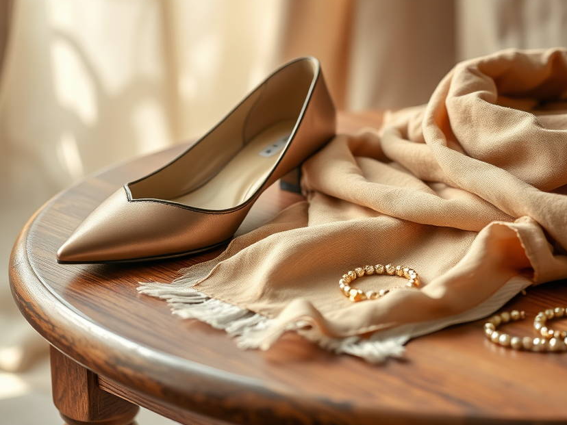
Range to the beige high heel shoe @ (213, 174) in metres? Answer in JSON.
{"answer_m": 0.788}
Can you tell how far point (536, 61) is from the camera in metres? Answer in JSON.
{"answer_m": 0.775}
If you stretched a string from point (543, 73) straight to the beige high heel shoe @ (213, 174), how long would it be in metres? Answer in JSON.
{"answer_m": 0.256}
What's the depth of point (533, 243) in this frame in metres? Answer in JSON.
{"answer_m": 0.611}
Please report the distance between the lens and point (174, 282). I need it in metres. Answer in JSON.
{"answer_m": 0.629}
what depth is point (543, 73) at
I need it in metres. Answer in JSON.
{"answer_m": 0.777}
